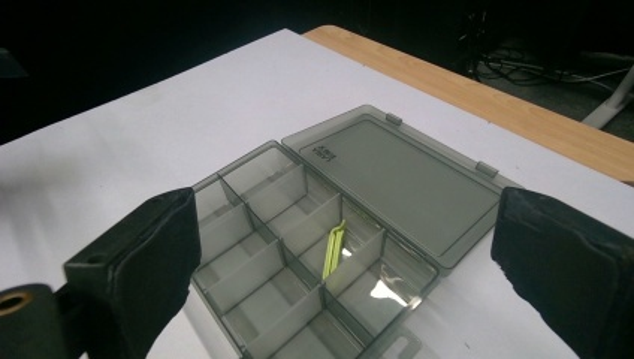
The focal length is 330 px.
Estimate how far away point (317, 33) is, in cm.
61.1
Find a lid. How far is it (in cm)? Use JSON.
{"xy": [428, 190], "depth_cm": 30.9}
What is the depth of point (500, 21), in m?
1.691
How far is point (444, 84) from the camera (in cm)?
46.2
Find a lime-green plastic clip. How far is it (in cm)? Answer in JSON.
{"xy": [335, 238], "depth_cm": 27.8}
